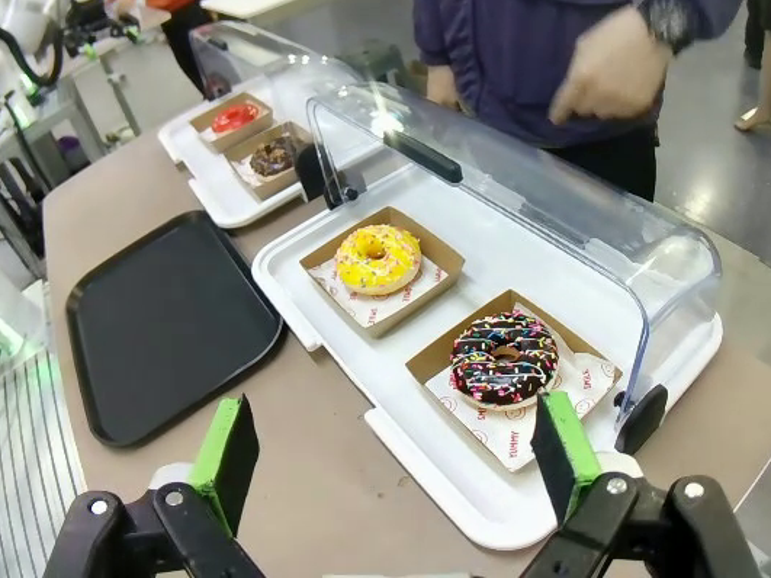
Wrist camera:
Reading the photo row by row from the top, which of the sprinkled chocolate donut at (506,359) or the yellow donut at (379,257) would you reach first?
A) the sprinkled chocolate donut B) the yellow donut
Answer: B
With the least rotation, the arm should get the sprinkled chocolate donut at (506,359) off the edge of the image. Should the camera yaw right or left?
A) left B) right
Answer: A
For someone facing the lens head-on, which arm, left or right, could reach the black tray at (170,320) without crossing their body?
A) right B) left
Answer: A
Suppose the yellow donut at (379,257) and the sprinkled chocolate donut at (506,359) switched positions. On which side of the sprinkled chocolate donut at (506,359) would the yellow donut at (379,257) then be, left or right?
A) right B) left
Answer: A
